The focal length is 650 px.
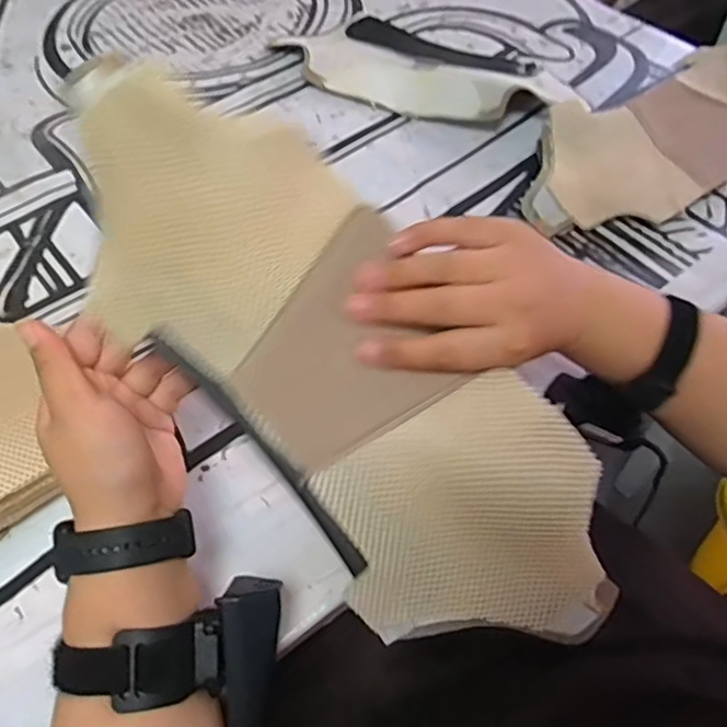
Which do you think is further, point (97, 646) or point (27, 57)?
point (27, 57)

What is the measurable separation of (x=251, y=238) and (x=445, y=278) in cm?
10.1

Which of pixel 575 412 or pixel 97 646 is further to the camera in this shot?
pixel 575 412

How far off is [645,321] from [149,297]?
10.72 inches

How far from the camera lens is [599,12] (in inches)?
30.55

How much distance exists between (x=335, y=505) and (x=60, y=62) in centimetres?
70.8

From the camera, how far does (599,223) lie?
571mm

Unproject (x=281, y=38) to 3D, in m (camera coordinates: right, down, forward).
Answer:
(-0.097, -0.388, 0.770)

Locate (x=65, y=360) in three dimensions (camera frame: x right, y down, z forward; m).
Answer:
(-0.147, -0.001, 0.317)

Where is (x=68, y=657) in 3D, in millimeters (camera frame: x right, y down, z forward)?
(-139, 139, 304)

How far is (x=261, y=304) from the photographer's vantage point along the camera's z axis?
0.330 m

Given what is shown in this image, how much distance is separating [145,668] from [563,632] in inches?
8.46

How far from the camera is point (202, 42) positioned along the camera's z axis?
30.76 inches

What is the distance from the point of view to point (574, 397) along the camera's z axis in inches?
16.76

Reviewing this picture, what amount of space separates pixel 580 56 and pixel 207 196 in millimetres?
584

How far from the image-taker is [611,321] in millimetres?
349

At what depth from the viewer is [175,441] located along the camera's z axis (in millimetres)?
376

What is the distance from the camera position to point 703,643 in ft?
1.601

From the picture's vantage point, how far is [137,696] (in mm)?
294

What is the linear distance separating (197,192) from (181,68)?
520 millimetres

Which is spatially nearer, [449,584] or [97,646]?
[97,646]

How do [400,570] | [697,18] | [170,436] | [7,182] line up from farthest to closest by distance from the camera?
[697,18], [7,182], [170,436], [400,570]

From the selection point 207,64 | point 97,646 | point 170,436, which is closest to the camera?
point 97,646
